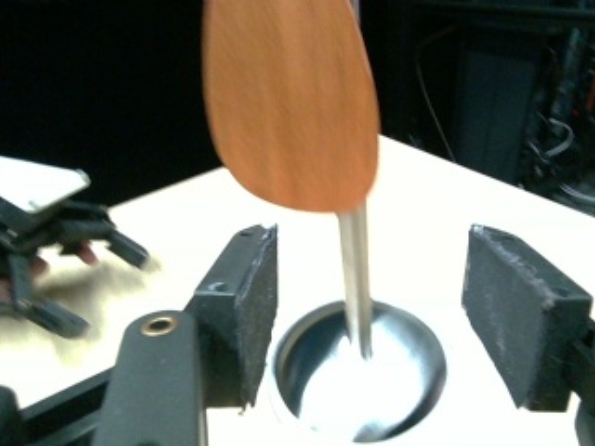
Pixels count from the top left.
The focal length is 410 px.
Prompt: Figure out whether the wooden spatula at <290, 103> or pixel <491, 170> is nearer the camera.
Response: The wooden spatula at <290, 103>

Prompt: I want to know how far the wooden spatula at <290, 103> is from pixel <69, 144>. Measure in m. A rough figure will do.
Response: 0.98 metres

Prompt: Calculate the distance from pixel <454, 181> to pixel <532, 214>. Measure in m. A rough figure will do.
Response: 0.11 metres

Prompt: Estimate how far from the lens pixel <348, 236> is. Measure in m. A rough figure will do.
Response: 0.23 metres

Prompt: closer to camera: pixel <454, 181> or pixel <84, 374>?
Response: Pixel <84, 374>

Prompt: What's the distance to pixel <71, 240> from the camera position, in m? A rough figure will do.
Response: 0.39 metres

